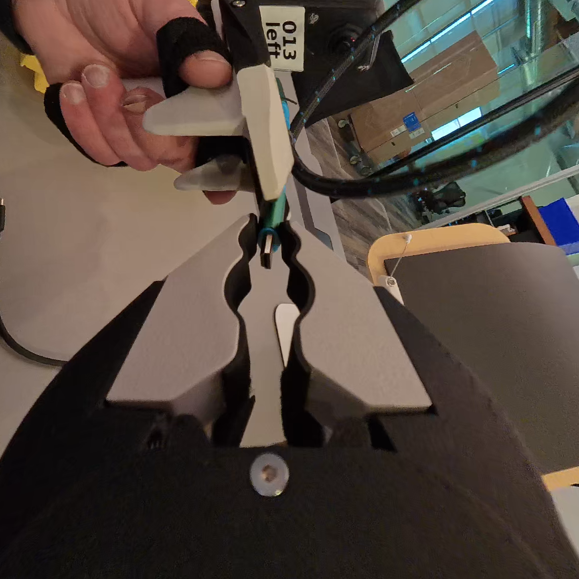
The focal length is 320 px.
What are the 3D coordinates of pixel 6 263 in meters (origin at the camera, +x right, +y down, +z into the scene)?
(-0.225, -0.022, 0.237)

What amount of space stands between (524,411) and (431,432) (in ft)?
1.551

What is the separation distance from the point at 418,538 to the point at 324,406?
2.8 centimetres

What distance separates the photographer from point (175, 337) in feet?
0.254

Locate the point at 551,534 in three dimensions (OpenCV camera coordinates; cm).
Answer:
(3.8, 3.5, 5.5)

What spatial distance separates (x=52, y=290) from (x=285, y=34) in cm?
26.8

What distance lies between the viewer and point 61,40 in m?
0.146

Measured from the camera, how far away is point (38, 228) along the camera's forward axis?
261mm

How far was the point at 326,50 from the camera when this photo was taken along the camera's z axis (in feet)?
0.646

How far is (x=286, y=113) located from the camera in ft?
0.510

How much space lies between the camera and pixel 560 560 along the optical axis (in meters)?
0.052

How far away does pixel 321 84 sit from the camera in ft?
0.520

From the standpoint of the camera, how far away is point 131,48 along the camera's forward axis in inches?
5.86

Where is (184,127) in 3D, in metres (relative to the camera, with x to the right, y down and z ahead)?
(-0.045, -0.069, 0.125)

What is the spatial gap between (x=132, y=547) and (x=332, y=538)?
0.026m

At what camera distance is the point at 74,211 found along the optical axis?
0.290 meters

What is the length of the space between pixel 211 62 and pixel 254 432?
387 millimetres
